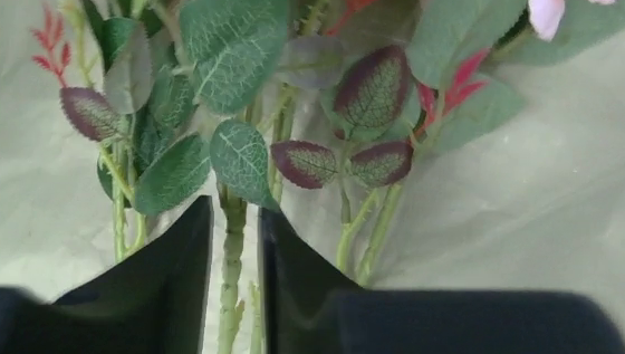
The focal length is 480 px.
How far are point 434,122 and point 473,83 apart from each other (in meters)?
0.019

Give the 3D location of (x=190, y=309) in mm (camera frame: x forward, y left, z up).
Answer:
(89, 23, -25)

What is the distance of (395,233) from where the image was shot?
207 millimetres

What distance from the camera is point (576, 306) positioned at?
3.6 cm

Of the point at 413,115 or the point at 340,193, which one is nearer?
the point at 413,115

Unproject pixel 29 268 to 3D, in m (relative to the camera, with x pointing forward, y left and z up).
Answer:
(0.241, 0.150, -0.049)

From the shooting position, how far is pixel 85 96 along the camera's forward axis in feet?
0.567

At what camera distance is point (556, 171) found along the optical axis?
19.5cm

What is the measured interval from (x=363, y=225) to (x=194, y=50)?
0.357ft

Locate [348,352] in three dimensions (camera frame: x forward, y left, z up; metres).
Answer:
(0.032, -0.002, -0.011)

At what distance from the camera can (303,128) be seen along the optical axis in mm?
197

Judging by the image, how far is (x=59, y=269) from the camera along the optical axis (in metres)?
0.237

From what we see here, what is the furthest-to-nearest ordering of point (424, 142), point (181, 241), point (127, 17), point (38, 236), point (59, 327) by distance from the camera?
point (38, 236)
point (424, 142)
point (127, 17)
point (181, 241)
point (59, 327)

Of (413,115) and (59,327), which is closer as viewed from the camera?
(59,327)

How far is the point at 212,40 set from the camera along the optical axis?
123 mm

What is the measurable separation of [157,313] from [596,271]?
185 mm

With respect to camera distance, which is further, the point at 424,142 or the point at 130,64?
the point at 424,142

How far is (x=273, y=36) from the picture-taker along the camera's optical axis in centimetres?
12.0

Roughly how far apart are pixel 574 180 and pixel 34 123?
0.249 m

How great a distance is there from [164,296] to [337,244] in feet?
0.459

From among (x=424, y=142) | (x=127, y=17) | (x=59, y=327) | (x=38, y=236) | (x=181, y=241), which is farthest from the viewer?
(x=38, y=236)

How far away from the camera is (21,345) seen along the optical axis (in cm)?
3.2

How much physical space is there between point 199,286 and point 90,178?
0.155 m
